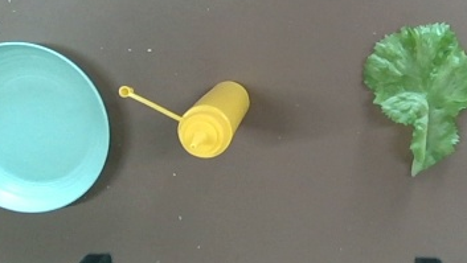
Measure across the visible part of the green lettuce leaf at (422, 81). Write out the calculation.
Actual span ~ 14.0 cm
Opposite edges: (398, 33), (455, 143)
Span in the image = sqrt((455 - 398)**2 + (143 - 33)**2) = 124 px
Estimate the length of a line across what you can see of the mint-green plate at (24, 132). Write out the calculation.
Actual span ~ 19.8 cm
Opposite edges: (23, 42), (23, 212)
Span in the image = 212 - 42 = 170 px
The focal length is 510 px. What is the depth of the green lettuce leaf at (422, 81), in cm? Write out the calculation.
Distance from the camera = focal length * actual span / span in the image = 510 * 14.0 / 124 = 57.6 cm
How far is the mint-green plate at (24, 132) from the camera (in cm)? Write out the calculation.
Distance from the camera = focal length * actual span / span in the image = 510 * 19.8 / 170 = 59.4 cm
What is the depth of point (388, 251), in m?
0.608
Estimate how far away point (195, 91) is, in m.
0.586
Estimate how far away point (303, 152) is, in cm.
59.3
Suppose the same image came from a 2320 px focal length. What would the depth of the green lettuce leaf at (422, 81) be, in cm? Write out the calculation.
Distance from the camera = focal length * actual span / span in the image = 2320 * 14.0 / 124 = 261.9 cm
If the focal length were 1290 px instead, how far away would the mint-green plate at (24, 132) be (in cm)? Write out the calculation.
Distance from the camera = focal length * actual span / span in the image = 1290 * 19.8 / 170 = 150.2 cm
